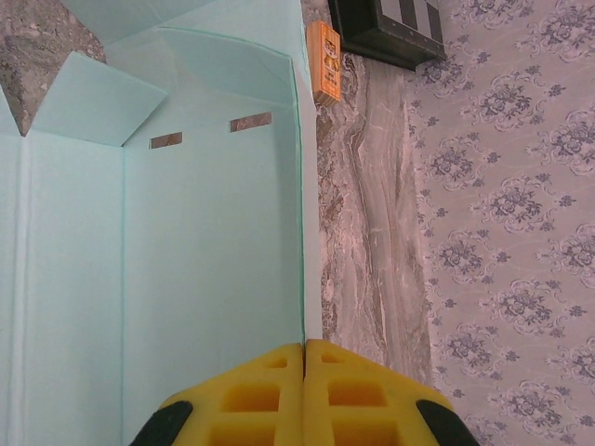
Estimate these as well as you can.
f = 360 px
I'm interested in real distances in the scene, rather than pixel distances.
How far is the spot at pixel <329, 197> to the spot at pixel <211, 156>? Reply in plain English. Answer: The distance separating the spot at pixel <329, 197> and the spot at pixel <211, 156> is roughly 16.0cm.
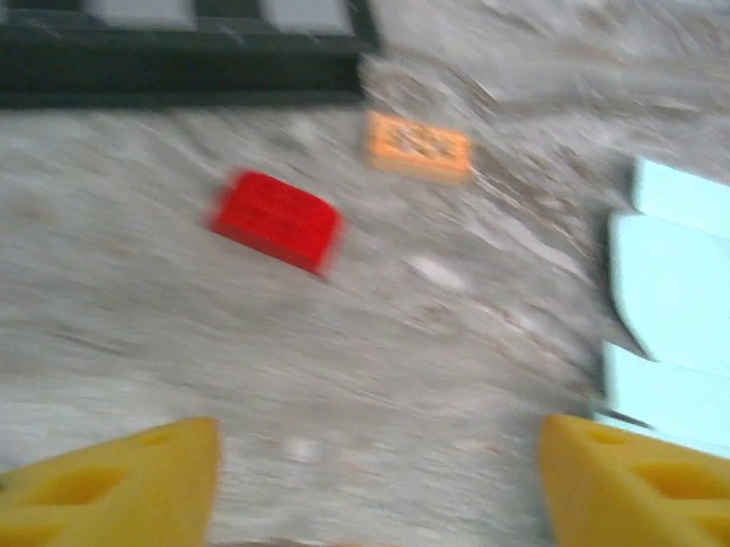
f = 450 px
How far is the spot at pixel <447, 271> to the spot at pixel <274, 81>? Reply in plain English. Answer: The distance separating the spot at pixel <447, 271> and the spot at pixel <274, 81> is roughly 14.1cm.
